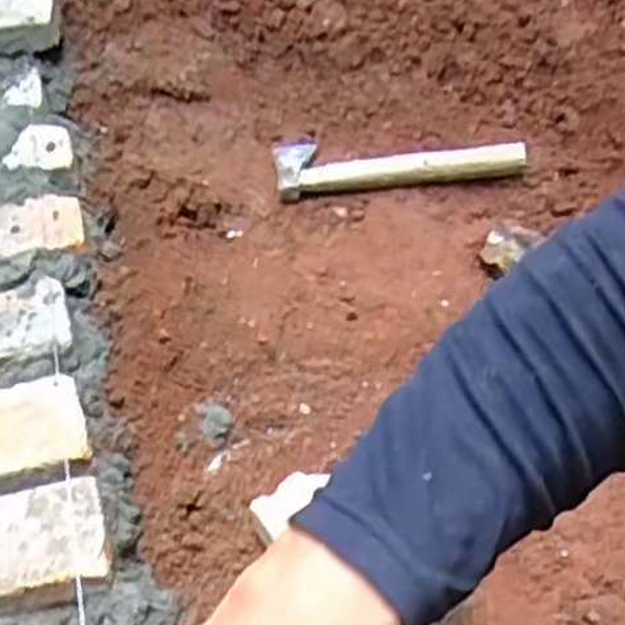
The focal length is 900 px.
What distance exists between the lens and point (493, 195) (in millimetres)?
1166

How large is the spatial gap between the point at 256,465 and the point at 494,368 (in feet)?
1.92

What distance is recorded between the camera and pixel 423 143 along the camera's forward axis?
1197 mm

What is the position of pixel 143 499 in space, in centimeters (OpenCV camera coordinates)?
(-16.3, 18.3, 86.2)

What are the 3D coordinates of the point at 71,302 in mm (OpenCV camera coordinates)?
(-267, -8, 1024)

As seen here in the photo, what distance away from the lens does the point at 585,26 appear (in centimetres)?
138.9

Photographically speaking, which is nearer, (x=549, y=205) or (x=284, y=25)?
(x=549, y=205)

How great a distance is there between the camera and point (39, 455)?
82.9 centimetres

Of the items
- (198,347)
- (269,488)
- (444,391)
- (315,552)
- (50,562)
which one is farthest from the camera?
(198,347)

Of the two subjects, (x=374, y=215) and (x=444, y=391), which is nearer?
(x=444, y=391)

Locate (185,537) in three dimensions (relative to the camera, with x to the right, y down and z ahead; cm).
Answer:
(-11.9, 21.3, 83.2)

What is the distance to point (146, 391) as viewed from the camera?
3.097 feet

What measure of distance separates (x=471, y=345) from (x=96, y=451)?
638mm

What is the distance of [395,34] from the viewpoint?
50.32 inches

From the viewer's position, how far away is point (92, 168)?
1.21 meters

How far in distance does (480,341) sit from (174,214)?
811mm

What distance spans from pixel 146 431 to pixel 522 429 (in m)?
0.66

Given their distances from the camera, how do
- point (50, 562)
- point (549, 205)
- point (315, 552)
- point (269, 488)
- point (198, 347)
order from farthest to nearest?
1. point (549, 205)
2. point (198, 347)
3. point (269, 488)
4. point (50, 562)
5. point (315, 552)

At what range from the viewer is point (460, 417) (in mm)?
314

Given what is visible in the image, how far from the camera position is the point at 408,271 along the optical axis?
3.474 feet

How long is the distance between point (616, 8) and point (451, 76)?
36.7 cm

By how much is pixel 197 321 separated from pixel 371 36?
511 millimetres

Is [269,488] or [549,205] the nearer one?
[269,488]
